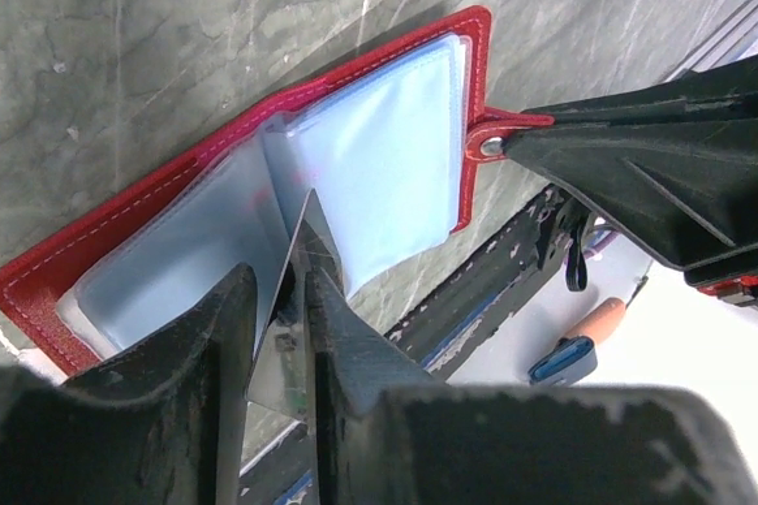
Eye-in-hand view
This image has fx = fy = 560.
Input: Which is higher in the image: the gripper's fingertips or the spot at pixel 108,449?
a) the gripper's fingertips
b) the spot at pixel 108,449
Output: a) the gripper's fingertips
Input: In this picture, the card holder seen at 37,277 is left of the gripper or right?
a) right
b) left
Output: b) left
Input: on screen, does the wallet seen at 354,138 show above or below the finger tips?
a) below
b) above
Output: b) above
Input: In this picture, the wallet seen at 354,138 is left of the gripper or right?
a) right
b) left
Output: a) right
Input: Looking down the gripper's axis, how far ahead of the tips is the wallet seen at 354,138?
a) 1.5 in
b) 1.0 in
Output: a) 1.5 in
